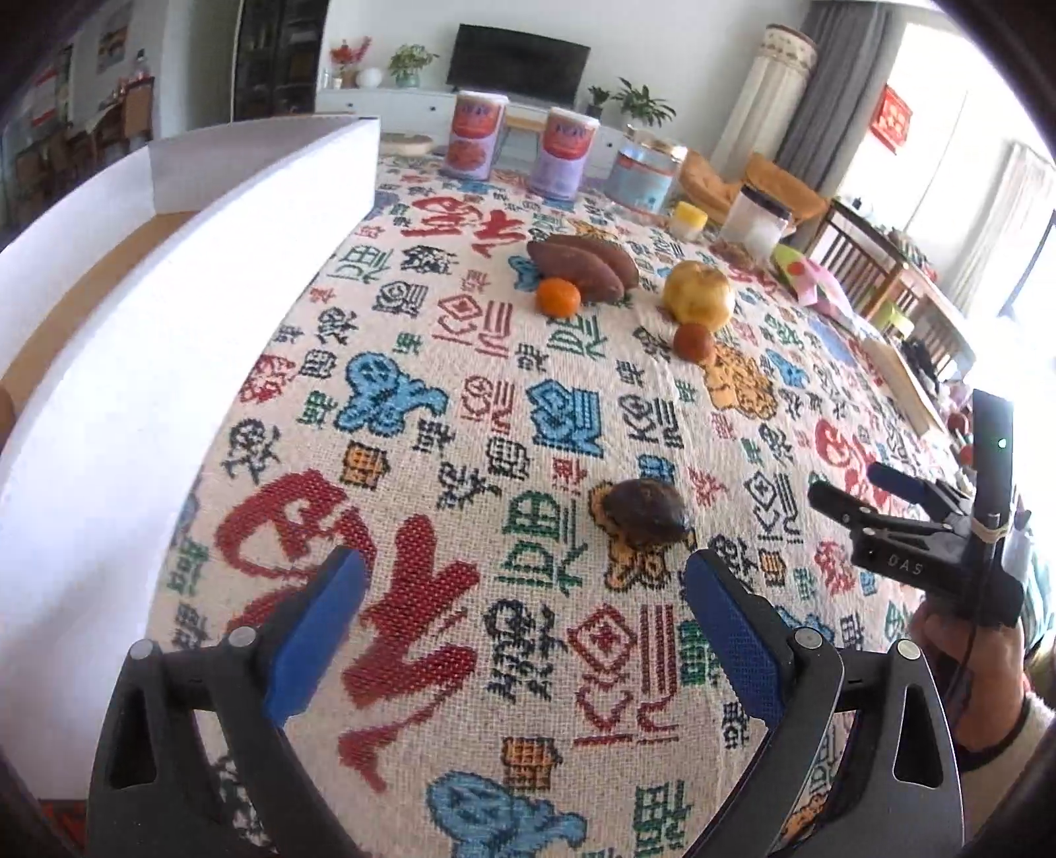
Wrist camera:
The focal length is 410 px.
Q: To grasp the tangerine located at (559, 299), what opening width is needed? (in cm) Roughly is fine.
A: The tangerine located at (559, 299): about 3cm.
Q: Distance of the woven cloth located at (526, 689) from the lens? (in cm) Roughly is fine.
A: 14cm, roughly.
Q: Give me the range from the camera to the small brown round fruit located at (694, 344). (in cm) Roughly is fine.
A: It's about 28cm away.
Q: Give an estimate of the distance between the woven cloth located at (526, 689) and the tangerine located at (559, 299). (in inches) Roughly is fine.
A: Close to 9in.
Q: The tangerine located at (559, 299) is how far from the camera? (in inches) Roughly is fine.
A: It's about 11in away.
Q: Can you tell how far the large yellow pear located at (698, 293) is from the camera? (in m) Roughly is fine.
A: 0.29m from the camera.
